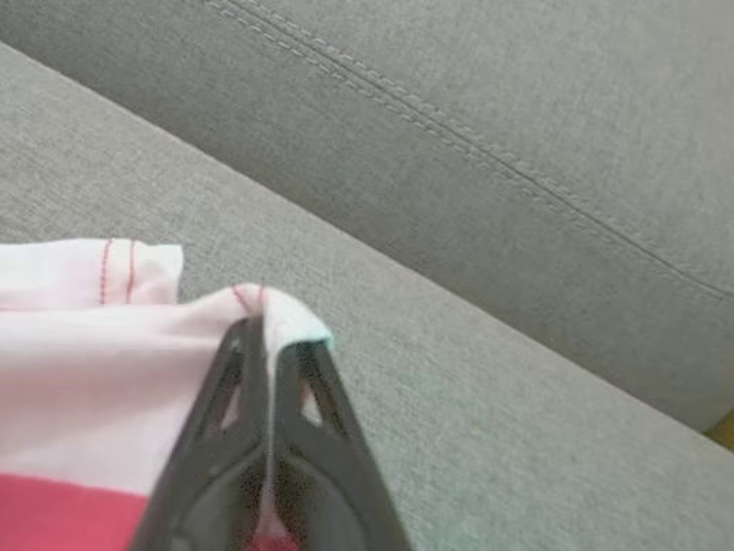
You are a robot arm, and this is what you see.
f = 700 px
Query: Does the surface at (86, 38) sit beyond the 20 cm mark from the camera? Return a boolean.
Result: true
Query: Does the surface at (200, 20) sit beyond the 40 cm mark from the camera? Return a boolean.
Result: false
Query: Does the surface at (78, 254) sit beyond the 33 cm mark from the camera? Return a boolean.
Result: false
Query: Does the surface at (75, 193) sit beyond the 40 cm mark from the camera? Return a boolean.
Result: false
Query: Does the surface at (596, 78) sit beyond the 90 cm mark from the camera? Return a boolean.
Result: false
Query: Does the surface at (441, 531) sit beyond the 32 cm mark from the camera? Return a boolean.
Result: false
